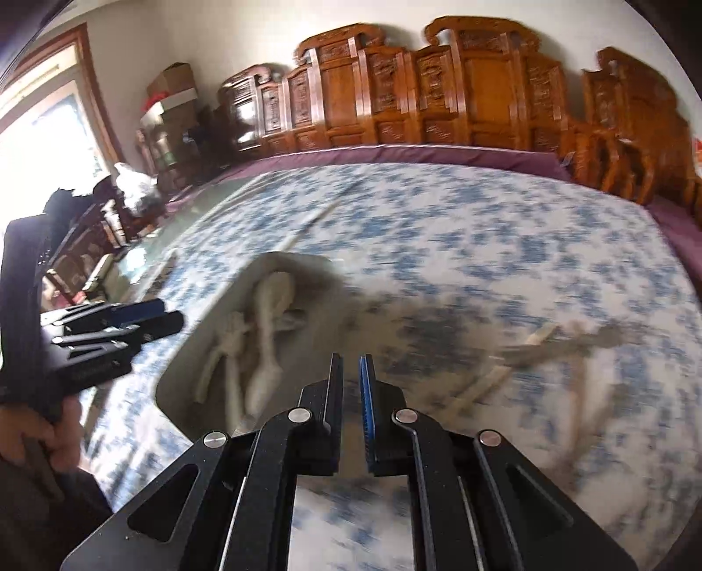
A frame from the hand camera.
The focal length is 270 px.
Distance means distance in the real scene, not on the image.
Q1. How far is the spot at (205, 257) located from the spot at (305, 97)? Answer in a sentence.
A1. The direct distance between the spot at (205, 257) and the spot at (305, 97) works out to 48.0 in.

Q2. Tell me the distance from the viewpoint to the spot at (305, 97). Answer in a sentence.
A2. The spot at (305, 97) sits 45.5 in from the camera.

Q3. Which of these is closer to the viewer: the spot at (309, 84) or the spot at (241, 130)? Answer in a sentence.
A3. Depth-wise, of the spot at (309, 84) and the spot at (241, 130), the nearer is the spot at (309, 84).

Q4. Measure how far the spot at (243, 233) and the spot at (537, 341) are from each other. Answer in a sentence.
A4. A string stretched from the spot at (243, 233) to the spot at (537, 341) would measure 19.5 in.

